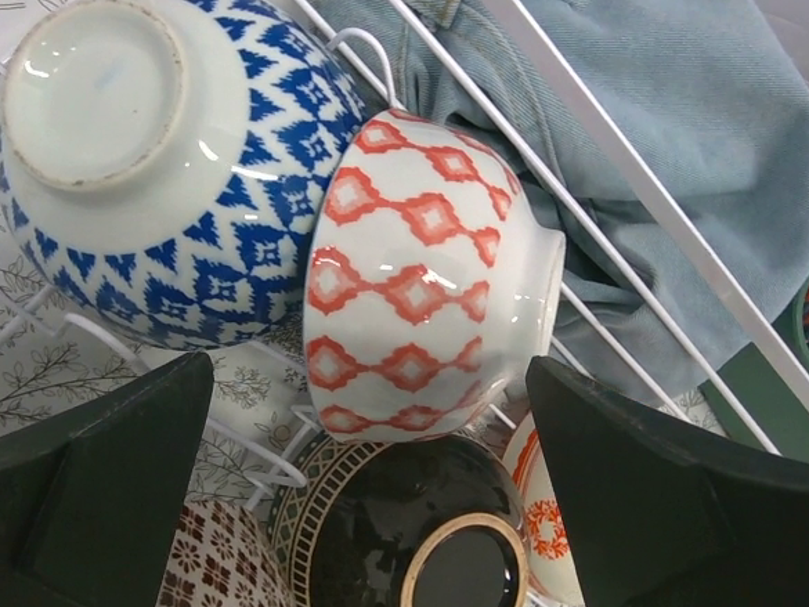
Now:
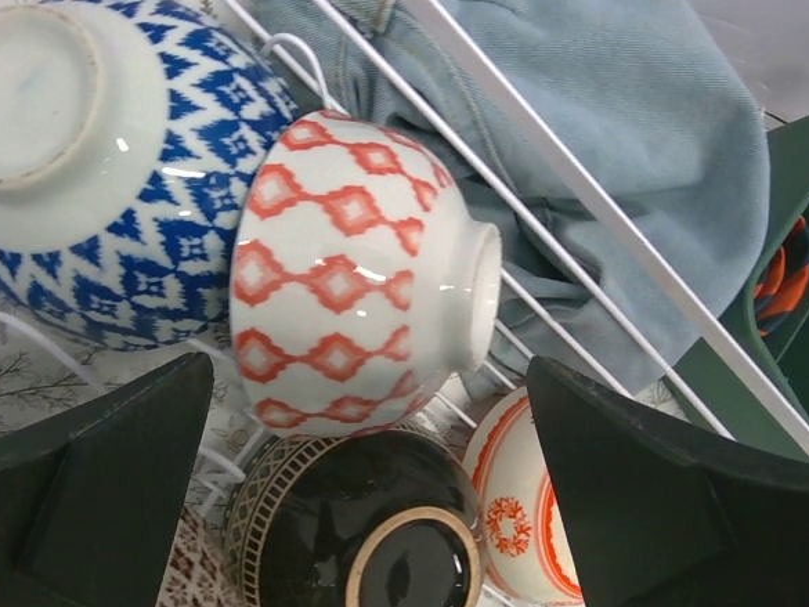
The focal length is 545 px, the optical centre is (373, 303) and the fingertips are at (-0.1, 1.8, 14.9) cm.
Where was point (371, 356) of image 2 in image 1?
[444, 367]
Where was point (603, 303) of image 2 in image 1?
[655, 309]
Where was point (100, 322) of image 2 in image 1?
[167, 324]
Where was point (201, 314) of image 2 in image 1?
[265, 317]
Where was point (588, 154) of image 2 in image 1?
[645, 155]
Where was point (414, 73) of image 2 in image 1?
[480, 71]
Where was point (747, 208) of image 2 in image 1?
[804, 215]
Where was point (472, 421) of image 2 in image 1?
[511, 421]
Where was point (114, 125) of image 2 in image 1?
[197, 126]
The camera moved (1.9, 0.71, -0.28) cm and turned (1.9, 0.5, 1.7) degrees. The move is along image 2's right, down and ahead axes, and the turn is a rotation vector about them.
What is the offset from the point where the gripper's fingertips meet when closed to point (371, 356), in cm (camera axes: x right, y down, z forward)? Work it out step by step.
Match in image 1: (444, 367)
Lens distortion: small
Corrected for the turn = (444, 367) rotated by (-1.9, -0.5, -1.7) degrees = (442, 383)
Shift in x = 442 - 371 = 71 px
Pixels from centre = 442 - 373 = 69 px
Depth = (focal length * move right - pixels from centre * move ahead) / shift = (545 * 1.9 - 69 * (-0.28)) / 71 = (1035.5 - (-19.32)) / 71 = 1054.82 / 71 = 14.9 cm
Right of the camera = (x - centre x) * depth / focal length = (371 - 373) * 14.9 / 545 = -0.1 cm
Down from the camera = (y - centre y) * depth / focal length = (356 - 303) * 14.9 / 545 = 1.4 cm
Offset = (right, down, depth) - fingertips = (-0.1, 1.4, 14.9) - (-0.1, 1.8, 14.9) = (0.0, -0.4, 0.0) cm
Would closing now pinch that exact spot? yes
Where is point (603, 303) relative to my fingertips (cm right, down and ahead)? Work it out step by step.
Match in image 1: (655, 309)
Lens distortion: small
Corrected for the turn = (655, 309) rotated by (-1.9, -0.5, -1.7) degrees = (650, 319)
Shift in x = 650 - 603 = 47 px
Pixels from centre = 650 - 373 = 277 px
Depth = (focal length * move right - pixels from centre * move ahead) / shift = (545 * 1.9 - 277 * (-0.28)) / 47 = (1035.5 - (-77.56)) / 47 = 1113.06 / 47 = 23.7 cm
Right of the camera = (x - centre x) * depth / focal length = (603 - 373) * 23.7 / 545 = 10.0 cm
Down from the camera = (y - centre y) * depth / focal length = (303 - 303) * 23.7 / 545 = 0.0 cm
Offset = (right, down, depth) - fingertips = (10.0, 0.0, 23.7) - (-0.1, 1.8, 14.9) = (10.1, -1.8, 8.8) cm
Would closing now pinch that exact spot? no
